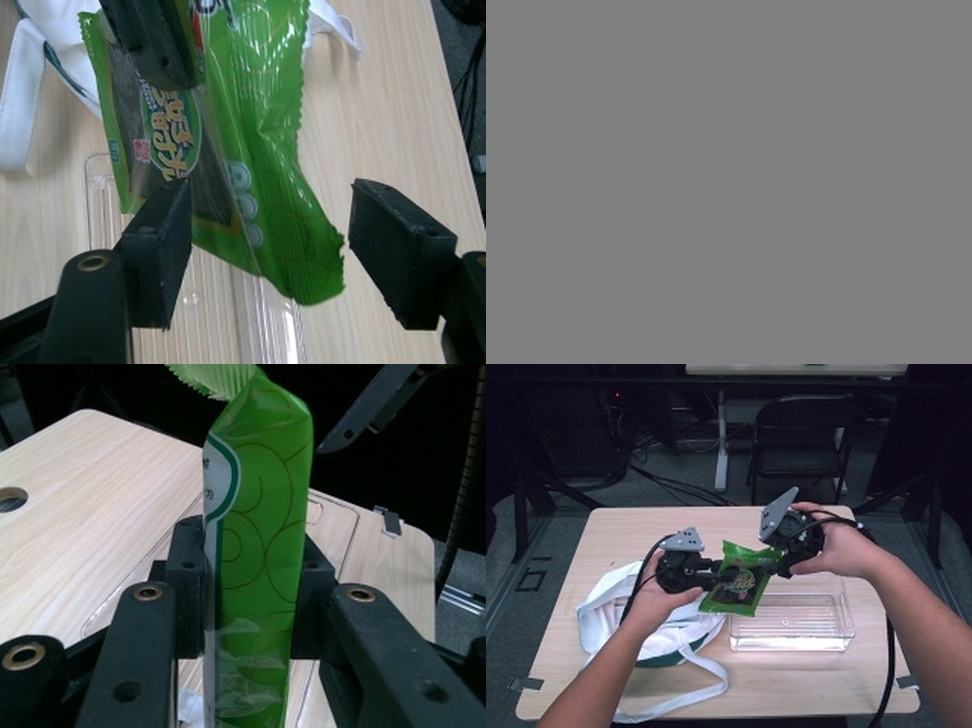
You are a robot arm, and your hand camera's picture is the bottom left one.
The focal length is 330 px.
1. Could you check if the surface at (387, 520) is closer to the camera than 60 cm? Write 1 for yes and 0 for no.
1
